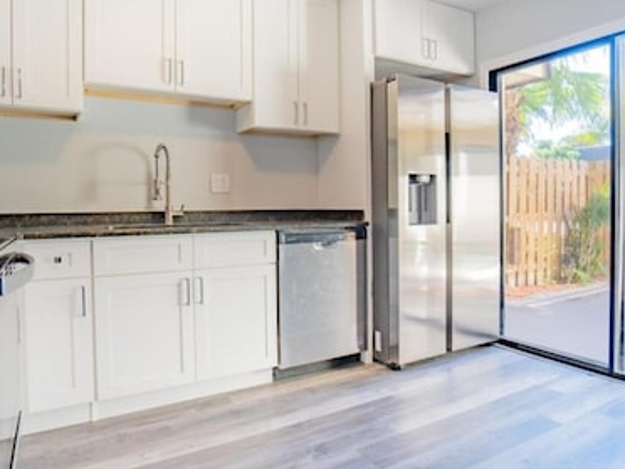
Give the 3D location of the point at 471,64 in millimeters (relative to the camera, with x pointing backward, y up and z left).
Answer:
(-3460, 1258, -1185)

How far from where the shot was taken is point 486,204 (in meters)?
3.20

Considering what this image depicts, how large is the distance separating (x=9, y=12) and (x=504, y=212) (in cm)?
311

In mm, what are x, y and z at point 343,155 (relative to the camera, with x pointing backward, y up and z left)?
(-3255, 538, -222)

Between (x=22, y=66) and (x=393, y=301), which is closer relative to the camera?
(x=22, y=66)

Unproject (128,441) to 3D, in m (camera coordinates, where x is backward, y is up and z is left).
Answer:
(-2.18, -0.89, 0.78)

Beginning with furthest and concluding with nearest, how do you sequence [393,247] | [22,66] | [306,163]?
1. [306,163]
2. [393,247]
3. [22,66]

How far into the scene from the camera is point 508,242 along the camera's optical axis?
3.37 metres

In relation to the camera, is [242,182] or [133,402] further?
[242,182]

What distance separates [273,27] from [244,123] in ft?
2.06

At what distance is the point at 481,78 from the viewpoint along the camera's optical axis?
135 inches

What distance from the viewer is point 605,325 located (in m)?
2.76

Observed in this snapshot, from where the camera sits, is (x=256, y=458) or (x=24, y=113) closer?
(x=256, y=458)

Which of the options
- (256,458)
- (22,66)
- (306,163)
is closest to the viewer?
(256,458)

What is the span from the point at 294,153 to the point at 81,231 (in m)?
1.62

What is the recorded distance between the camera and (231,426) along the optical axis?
227cm

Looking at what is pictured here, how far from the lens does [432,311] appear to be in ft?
9.93

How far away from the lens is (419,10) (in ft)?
10.5

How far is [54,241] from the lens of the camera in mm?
2238

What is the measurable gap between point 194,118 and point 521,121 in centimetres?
221

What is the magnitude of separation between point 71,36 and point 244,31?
940 millimetres

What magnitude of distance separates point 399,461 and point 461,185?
5.92ft

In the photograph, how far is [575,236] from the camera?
9.63 ft
